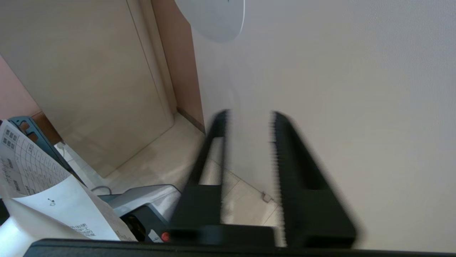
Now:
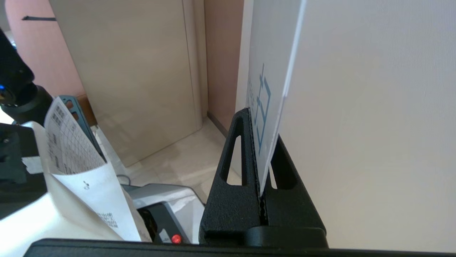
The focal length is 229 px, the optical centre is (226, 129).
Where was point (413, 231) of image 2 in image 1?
[375, 182]
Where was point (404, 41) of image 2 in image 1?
[334, 13]
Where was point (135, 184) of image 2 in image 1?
[116, 192]
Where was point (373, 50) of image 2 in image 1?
[311, 24]
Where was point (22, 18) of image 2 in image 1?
out of view
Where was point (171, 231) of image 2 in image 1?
[160, 230]
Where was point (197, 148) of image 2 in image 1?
[173, 145]
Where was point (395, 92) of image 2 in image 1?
[337, 61]
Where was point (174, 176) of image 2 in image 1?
[154, 177]
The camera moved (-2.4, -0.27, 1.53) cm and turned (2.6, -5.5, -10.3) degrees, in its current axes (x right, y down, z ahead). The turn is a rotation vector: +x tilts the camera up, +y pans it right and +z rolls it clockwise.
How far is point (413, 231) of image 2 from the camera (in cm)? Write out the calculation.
In image 1: (375, 182)
Lens distortion: too large to triangulate
Depth ~ 43.7 cm
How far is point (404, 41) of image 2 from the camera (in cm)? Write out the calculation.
In image 1: (334, 13)
Lens distortion: too large to triangulate
Depth ~ 29.4 cm
